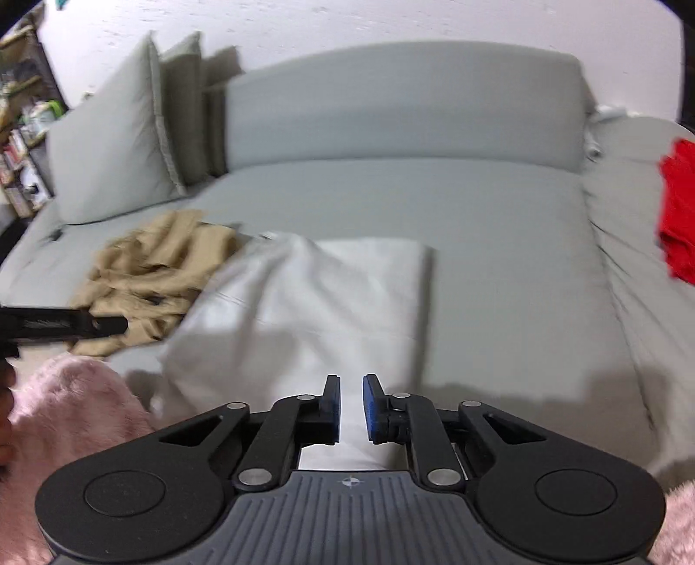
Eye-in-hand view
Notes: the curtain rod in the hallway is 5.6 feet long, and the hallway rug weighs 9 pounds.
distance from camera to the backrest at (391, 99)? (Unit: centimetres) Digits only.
57.3
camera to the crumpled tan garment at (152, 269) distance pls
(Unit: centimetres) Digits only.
35.7
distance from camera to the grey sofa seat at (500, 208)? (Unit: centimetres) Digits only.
39.7
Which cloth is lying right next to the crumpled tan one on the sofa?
The white cloth
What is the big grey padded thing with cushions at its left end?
It is a sofa.
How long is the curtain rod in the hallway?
5.6 feet
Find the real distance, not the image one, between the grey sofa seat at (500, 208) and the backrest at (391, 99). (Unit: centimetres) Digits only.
36.3
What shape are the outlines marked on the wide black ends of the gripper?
Round
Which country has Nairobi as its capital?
Kenya
